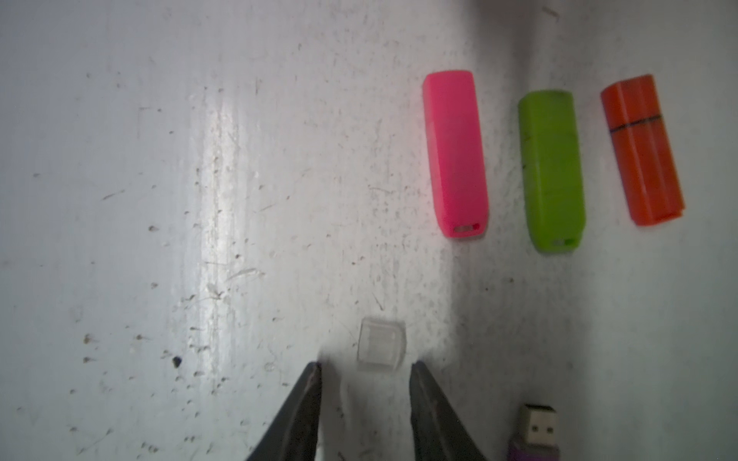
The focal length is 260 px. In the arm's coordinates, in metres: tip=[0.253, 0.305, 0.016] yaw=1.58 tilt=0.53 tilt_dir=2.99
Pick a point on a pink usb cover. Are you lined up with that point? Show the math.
Pink usb cover: pixel (449, 95)
Going straight down, the gripper lands at: (367, 370)
Offset right in the picture ≈ 0.029 m
Offset up in the picture ≈ 0.097 m
Picture right, in the arm's axes = (cos(yaw), sin(yaw)) = (cos(1.58), sin(1.58)) = (-0.009, 1.000)
Picture up, in the arm's axes = (-sin(yaw), cos(yaw)) = (-1.000, -0.009)
Move = offset right * picture right + offset up * picture up = 0.029 * (-0.009, 1.000) + 0.097 * (-1.000, -0.009) = (-0.097, 0.028) m
Goal = tip + move = (0.253, 0.305) + (-0.097, 0.028) = (0.156, 0.333) m
Distance to move = sqrt((-0.097)^2 + 0.028^2) = 0.101 m
Lined up (within 0.02 m)? 0.101 >= 0.02, so no
